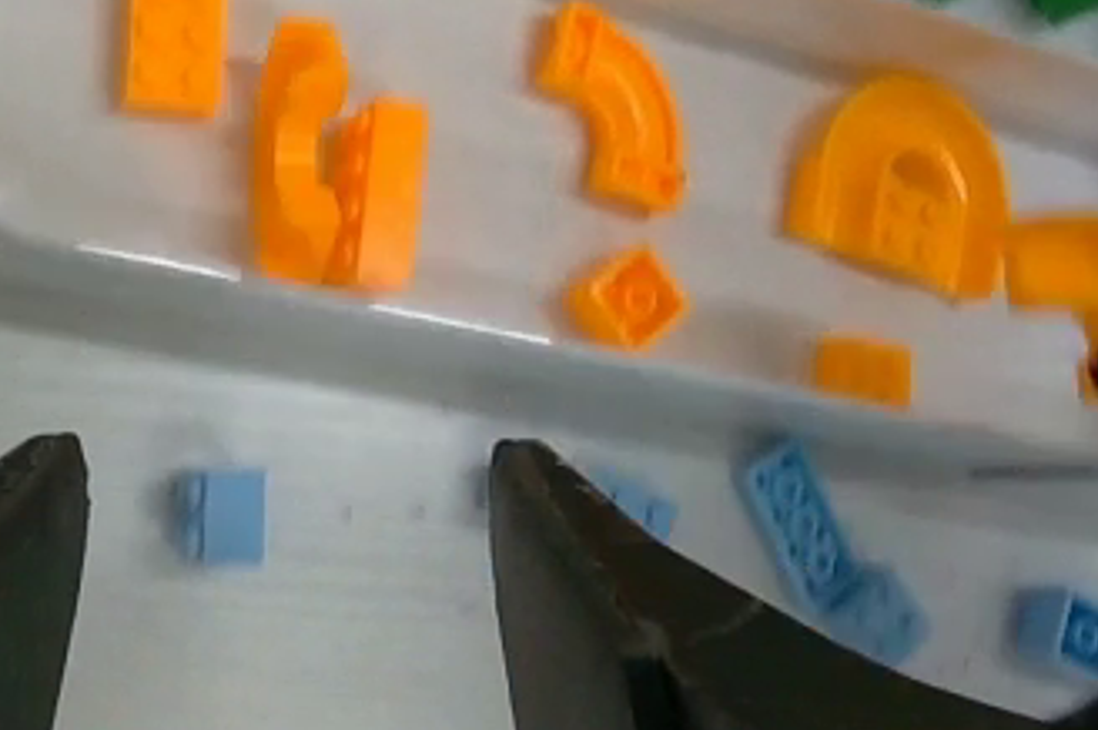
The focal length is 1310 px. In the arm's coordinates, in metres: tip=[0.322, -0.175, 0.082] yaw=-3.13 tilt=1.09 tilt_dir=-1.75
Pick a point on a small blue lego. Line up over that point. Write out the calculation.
Small blue lego: at (219, 497)
Going straight down, the gripper lands at: (182, 490)
Error right in the image ≈ 0.005 m
Error up in the image ≈ -0.001 m
Image right, in the arm's axes = (cos(yaw), sin(yaw)) = (cos(-3.13), sin(-3.13)) = (-1.000, -0.012)
Image up, in the arm's axes = (-sin(yaw), cos(yaw)) = (0.012, -1.000)
Move = error right × image right + error up × image up = 0.005 × (-1.000, -0.012) + (-0.001) × (0.012, -1.000) = (-0.005, 0.001) m
Goal = tip + move = (0.322, -0.175) + (-0.005, 0.001) = (0.317, -0.174) m
Distance to move = √((-0.005)² + 0.001²) = 0.005 m
Lined up before the move (within 0.02 m)? 0.005 < 0.02, so yes
